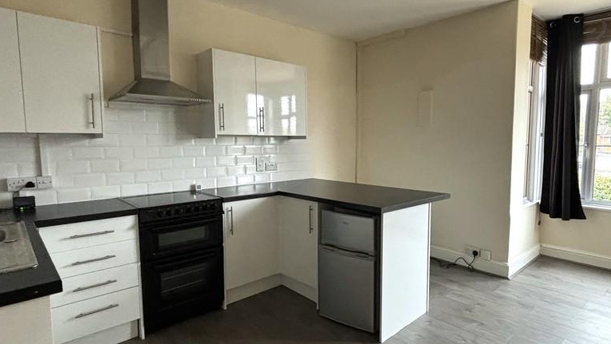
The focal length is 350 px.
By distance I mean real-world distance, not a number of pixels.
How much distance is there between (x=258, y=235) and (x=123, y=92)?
4.89ft

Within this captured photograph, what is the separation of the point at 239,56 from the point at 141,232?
1694mm

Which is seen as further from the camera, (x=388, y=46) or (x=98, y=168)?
(x=388, y=46)

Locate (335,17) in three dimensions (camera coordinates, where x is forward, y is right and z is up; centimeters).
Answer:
(366, 33, 164)

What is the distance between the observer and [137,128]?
9.56ft

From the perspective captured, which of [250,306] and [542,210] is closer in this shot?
[250,306]

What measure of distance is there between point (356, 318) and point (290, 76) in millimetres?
2330

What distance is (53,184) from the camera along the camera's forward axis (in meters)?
2.57

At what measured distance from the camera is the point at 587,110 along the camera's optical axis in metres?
3.65

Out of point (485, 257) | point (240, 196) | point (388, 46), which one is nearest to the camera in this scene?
point (240, 196)

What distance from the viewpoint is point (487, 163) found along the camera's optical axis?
3.41 m

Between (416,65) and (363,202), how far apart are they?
7.68 feet

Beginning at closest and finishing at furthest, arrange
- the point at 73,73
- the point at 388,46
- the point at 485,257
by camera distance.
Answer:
1. the point at 73,73
2. the point at 485,257
3. the point at 388,46

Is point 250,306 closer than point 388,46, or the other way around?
point 250,306

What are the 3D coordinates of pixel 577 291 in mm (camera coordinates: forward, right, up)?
(2995, 2494, -1092)

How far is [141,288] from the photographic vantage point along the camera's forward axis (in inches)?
95.3

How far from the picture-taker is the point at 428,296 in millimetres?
2852

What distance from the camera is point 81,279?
221cm

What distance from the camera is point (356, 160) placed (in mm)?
4783

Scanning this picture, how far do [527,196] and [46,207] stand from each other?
4.57 metres

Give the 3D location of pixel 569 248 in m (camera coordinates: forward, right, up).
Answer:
(3.78, 3.05, -0.88)

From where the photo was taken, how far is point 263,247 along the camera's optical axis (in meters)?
3.06

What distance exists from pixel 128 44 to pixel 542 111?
14.1 ft
